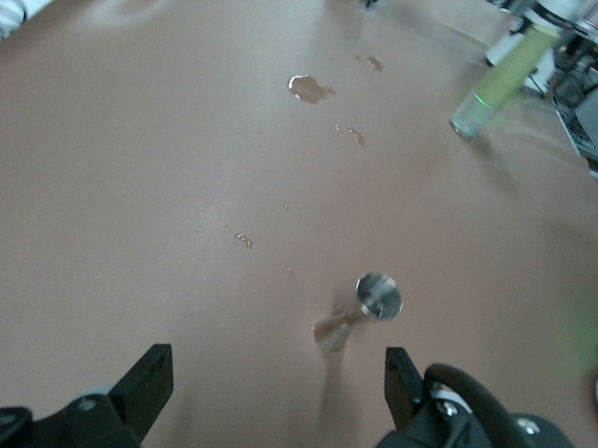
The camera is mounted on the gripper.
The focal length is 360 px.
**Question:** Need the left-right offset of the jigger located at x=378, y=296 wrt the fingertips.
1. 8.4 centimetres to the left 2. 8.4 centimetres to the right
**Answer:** 2. 8.4 centimetres to the right

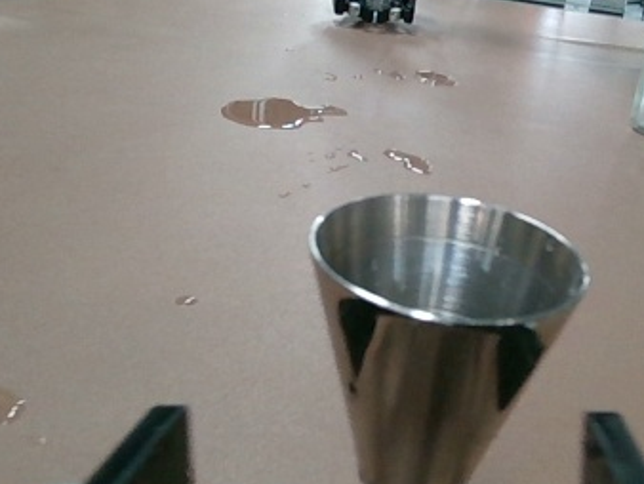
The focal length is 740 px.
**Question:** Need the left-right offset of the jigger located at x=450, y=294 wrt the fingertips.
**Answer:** 1.4 centimetres to the right

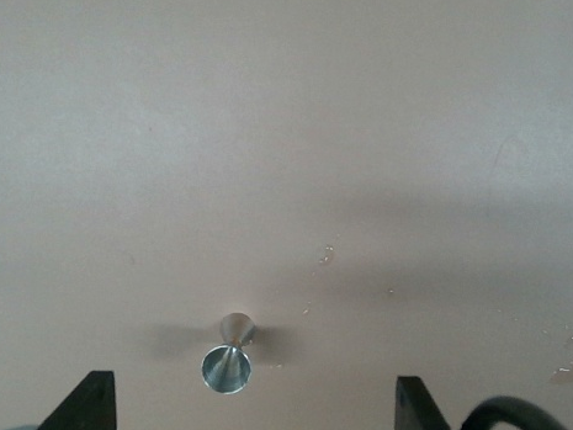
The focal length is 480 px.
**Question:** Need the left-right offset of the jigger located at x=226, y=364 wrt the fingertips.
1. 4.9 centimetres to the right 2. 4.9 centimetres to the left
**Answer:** 2. 4.9 centimetres to the left

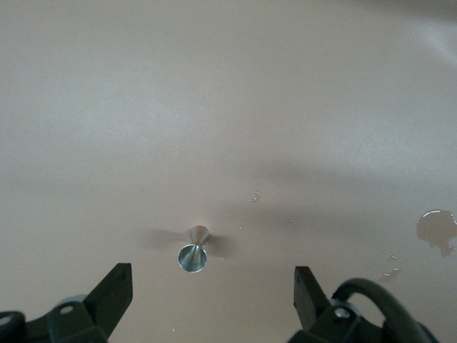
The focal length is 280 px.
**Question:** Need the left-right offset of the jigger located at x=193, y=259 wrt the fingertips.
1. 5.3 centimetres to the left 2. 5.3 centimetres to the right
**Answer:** 1. 5.3 centimetres to the left

